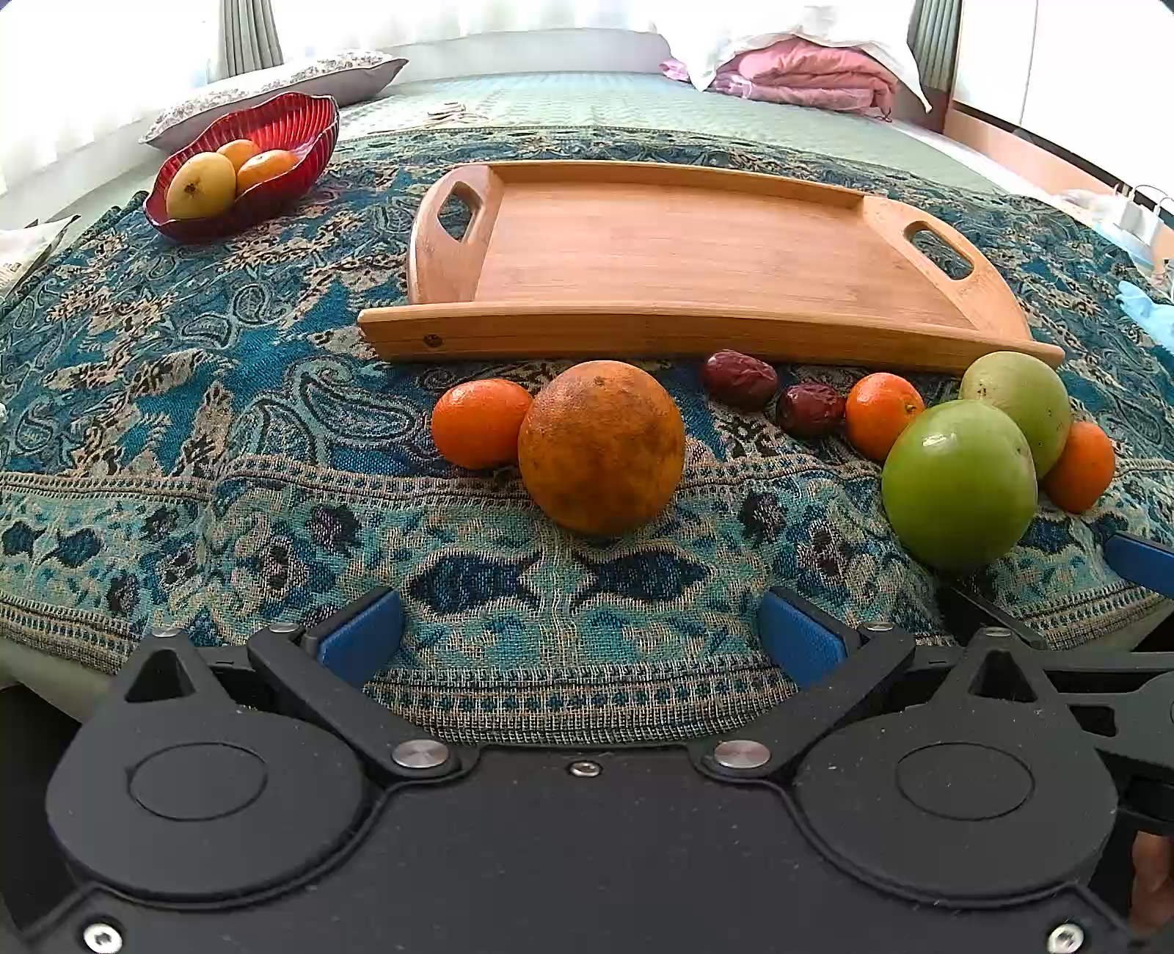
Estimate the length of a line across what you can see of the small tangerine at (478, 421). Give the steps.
Actual size ≈ 3.0 cm
Edges: (466, 468), (489, 379)
Apparent size = sqrt((489 - 466)^2 + (468 - 379)^2) = 92 px
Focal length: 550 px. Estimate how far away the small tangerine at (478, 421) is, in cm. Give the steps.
Depth = focal length * actual size / apparent size = 550 * 3.0 / 92 = 17.9 cm
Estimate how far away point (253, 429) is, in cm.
18.0
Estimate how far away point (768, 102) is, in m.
1.11
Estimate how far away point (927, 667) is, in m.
0.08
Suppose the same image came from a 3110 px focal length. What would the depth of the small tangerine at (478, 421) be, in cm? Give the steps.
Depth = focal length * actual size / apparent size = 3110 * 3.0 / 92 = 101.4 cm
